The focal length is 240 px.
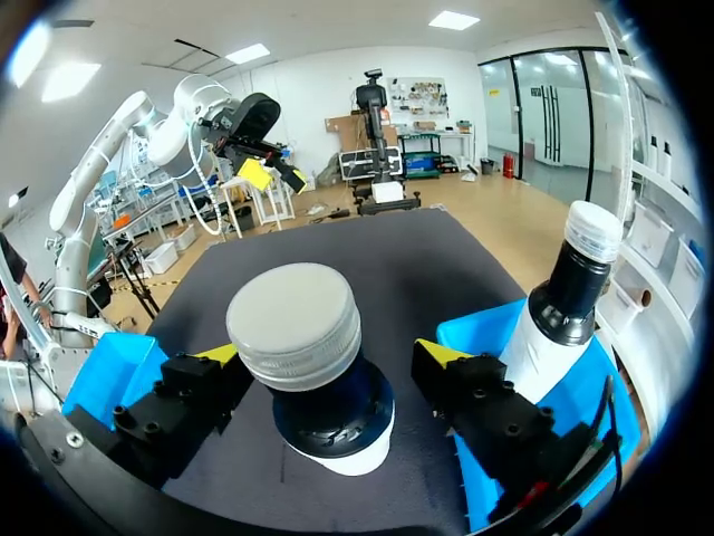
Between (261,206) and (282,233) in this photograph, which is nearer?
(282,233)

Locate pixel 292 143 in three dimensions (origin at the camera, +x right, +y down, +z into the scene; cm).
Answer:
(-88.2, -204.2, 366.9)

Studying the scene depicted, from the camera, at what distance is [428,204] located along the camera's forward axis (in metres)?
2.539

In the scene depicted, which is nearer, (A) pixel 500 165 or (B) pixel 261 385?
(B) pixel 261 385

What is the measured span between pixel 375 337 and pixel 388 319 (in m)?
0.035

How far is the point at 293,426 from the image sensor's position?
0.083 m

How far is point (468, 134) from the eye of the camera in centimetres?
347.9

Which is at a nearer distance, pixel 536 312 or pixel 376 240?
pixel 536 312

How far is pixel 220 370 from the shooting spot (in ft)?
0.243

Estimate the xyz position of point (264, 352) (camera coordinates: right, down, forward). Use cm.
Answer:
(-2.0, 2.3, 5.4)

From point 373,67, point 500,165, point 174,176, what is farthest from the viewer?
point 500,165

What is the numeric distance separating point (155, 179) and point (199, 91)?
16.134 feet

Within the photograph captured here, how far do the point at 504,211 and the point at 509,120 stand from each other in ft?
7.710

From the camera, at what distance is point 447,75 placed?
9.985ft

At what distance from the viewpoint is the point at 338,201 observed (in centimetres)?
306.4

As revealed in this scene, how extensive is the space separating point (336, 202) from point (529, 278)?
2.423 m

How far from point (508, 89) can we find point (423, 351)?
4.773 metres

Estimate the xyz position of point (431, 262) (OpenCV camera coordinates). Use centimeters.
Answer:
(15.5, 0.3, 40.0)

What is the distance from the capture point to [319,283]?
0.233ft

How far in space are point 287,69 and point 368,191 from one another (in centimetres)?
275.0

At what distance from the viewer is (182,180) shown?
0.405 metres

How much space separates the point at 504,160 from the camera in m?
3.098

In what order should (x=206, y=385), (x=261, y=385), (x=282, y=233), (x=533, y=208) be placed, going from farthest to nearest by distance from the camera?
1. (x=533, y=208)
2. (x=282, y=233)
3. (x=261, y=385)
4. (x=206, y=385)
